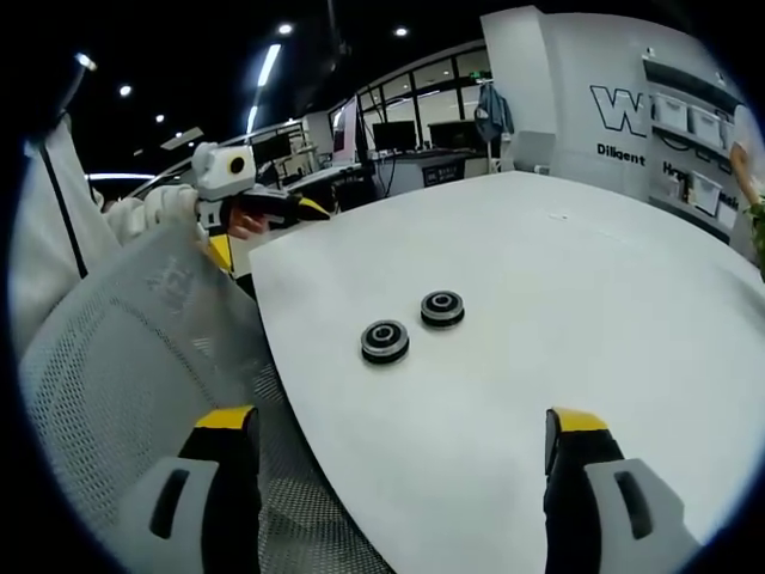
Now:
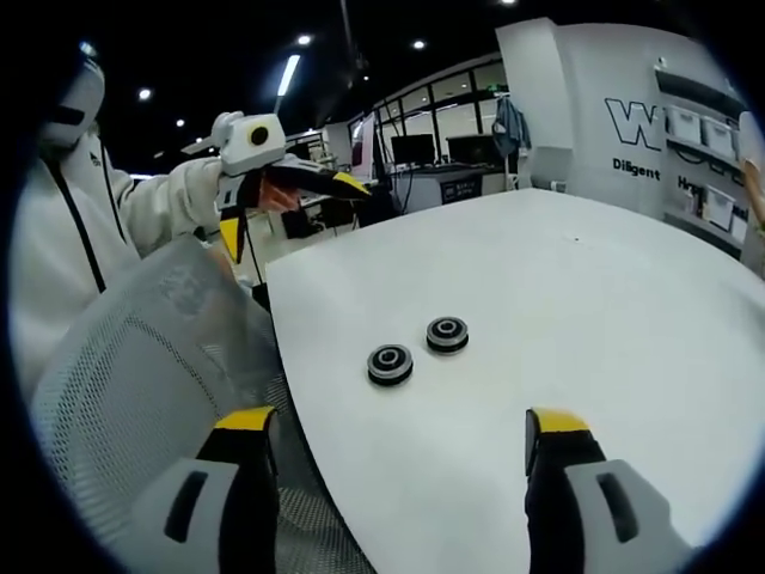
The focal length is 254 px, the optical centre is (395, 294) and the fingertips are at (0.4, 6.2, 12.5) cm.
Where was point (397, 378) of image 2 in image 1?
[393, 355]
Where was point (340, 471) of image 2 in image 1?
[335, 457]
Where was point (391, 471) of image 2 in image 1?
[393, 455]
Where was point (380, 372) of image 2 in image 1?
[375, 349]
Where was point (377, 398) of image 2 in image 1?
[372, 377]
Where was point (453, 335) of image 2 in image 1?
[449, 309]
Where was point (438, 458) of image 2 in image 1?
[442, 439]
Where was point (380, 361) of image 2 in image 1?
[374, 338]
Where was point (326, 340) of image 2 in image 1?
[315, 321]
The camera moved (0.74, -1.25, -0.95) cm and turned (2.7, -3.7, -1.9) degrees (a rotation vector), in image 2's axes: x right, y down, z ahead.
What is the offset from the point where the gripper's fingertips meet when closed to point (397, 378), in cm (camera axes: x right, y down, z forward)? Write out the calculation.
Match in image 1: (393, 355)
Lens distortion: too large to triangulate
Depth by eye ≈ 21.6 cm
Right of the camera ≈ 0.2 cm
Down from the camera ≈ 7.4 cm
From the fingertips = (right, down, depth) - fingertips = (0.2, 7.4, 21.6) - (0.4, 6.2, 12.5) = (-0.2, 1.2, 9.1) cm
Between the fingers? no
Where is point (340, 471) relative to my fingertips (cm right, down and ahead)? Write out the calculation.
Match in image 1: (335, 457)
Lens distortion: too large to triangulate
Depth by eye ≈ 15.4 cm
Right of the camera ≈ -4.1 cm
Down from the camera ≈ 13.3 cm
From the fingertips = (right, down, depth) - fingertips = (-4.1, 13.3, 15.4) - (0.4, 6.2, 12.5) = (-4.5, 7.1, 2.9) cm
Between the fingers? no
